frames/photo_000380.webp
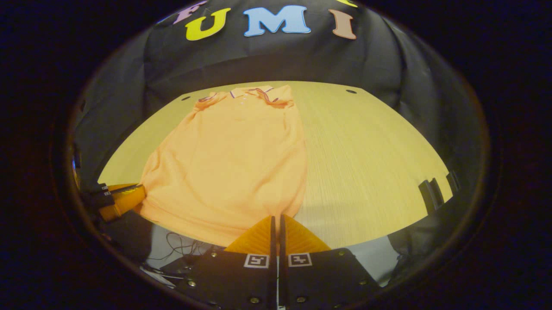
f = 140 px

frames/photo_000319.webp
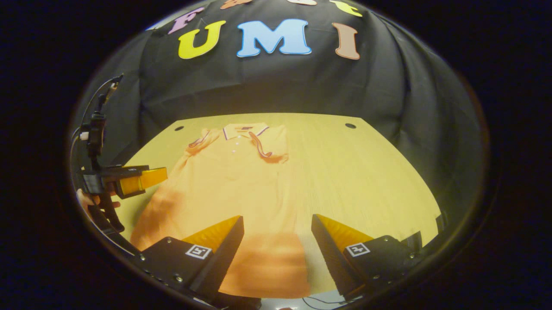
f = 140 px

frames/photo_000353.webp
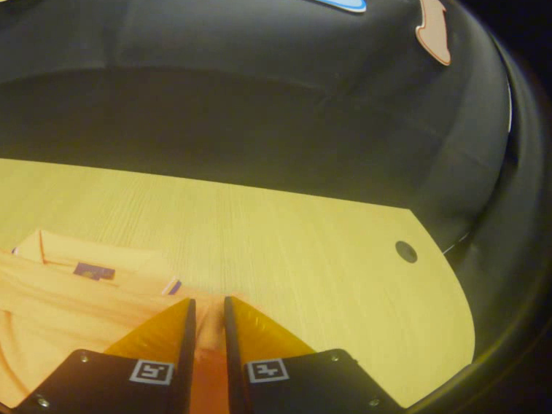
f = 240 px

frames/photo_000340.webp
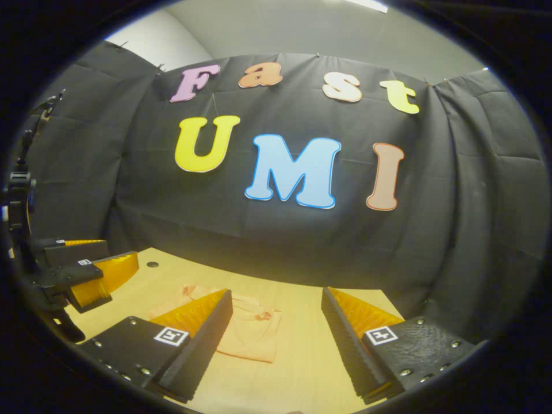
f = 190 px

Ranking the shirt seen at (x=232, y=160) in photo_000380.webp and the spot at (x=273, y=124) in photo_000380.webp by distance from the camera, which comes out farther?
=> spot at (x=273, y=124) in photo_000380.webp
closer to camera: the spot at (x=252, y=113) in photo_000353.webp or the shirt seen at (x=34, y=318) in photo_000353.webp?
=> shirt seen at (x=34, y=318) in photo_000353.webp
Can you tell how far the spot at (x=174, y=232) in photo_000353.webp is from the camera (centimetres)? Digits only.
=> 24.1
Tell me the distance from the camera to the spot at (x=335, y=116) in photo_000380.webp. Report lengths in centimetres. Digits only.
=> 33.1
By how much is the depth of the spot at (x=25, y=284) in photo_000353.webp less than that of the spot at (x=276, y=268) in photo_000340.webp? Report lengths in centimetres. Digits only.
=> 59.7
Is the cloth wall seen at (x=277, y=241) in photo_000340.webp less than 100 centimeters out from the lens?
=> yes
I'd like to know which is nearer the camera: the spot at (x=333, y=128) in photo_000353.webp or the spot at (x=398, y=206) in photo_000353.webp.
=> spot at (x=333, y=128) in photo_000353.webp
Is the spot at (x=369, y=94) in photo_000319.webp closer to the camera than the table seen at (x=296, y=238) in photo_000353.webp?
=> no
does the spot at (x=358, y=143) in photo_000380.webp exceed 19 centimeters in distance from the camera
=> yes
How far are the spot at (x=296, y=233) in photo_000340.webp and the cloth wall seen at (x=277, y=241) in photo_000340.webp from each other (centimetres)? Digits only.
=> 8.3
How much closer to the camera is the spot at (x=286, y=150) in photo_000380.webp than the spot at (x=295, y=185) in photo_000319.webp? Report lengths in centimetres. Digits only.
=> 6.6
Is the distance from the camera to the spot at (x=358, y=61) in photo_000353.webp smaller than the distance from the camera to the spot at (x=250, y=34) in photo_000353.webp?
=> no
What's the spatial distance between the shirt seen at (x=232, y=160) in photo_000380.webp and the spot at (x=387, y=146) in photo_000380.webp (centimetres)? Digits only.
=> 33.4
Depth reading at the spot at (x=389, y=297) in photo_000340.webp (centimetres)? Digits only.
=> 61.8
